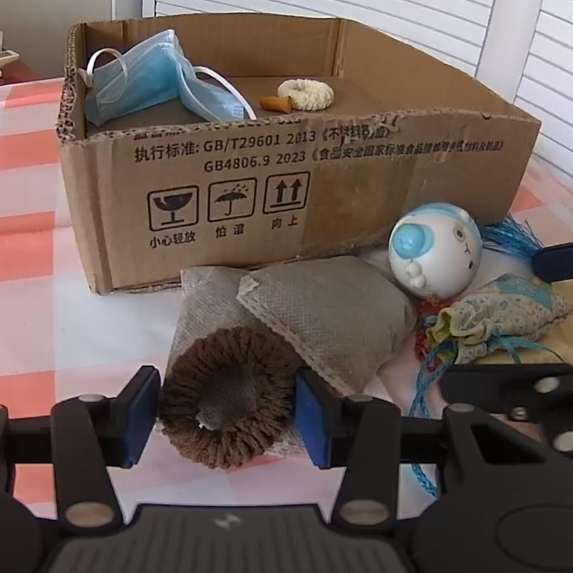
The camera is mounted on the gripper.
How wide should I open the fingers to get around the brown scrunchie located at (220, 354), in millimeters?
35 millimetres.
Measure the straight-line distance from the cardboard box located at (295, 197) to the brown scrunchie located at (220, 354). (in millimeters)
88 millimetres.
between the cardboard box and the cream scrunchie located at (305, 95) which is further from camera
The cream scrunchie.
